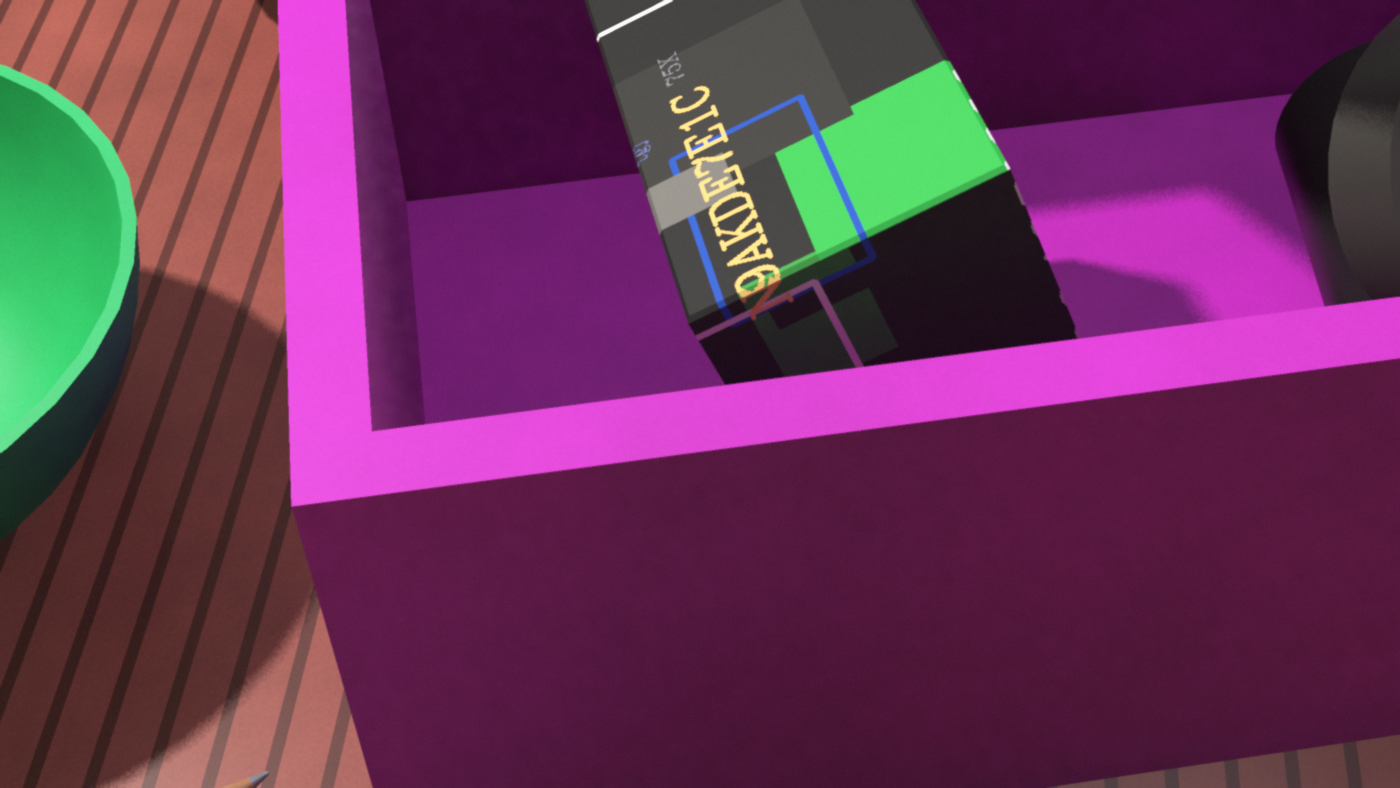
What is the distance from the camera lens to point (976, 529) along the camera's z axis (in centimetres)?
32.8

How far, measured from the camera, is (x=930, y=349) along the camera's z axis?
1.154 feet

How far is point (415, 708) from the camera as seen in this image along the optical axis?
1.123 feet

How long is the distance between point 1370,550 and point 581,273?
8.25 inches

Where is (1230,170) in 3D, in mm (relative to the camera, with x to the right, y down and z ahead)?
(135, -57, 509)

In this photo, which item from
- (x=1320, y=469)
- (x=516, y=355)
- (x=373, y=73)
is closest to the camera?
(x=1320, y=469)

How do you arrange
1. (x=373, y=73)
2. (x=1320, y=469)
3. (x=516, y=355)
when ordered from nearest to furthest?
(x=1320, y=469) < (x=373, y=73) < (x=516, y=355)

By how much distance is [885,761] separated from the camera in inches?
14.99

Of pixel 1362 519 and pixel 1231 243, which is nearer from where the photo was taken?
pixel 1362 519

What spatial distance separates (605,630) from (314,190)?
0.294 feet

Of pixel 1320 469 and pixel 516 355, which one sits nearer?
pixel 1320 469

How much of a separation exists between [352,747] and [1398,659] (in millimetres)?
206

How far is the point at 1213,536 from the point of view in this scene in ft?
1.117

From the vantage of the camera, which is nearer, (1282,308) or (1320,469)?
(1320,469)

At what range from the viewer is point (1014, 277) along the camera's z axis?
345 mm

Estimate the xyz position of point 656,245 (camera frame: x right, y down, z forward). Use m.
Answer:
(-0.011, -0.037, 0.496)

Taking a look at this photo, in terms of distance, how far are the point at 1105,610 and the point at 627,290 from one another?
0.565ft

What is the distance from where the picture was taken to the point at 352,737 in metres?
0.409

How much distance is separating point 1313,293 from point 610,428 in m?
0.239

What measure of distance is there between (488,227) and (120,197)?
4.04 inches

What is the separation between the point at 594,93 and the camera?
1.610 ft

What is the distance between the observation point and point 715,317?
1.105 ft

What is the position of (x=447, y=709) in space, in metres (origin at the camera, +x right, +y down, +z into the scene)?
(-0.043, 0.054, 0.344)
